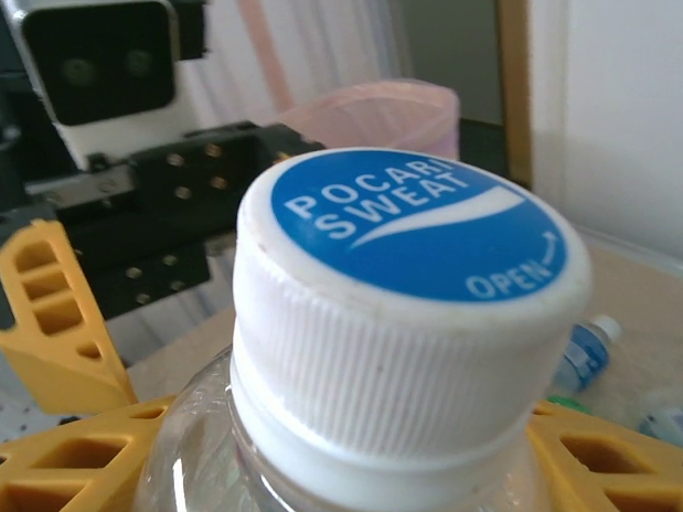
(1) Which one is closer to the lens, the spot at pixel (170,134) or the spot at pixel (321,169), in this image?
Solution: the spot at pixel (321,169)
(2) Which one is closer to the lens, the spot at pixel (551,447) or the spot at pixel (451,59), in this image?
Solution: the spot at pixel (551,447)
(3) Which one is closer to the lens, the spot at pixel (362,289) or the spot at pixel (329,167), in this image?
Solution: the spot at pixel (362,289)
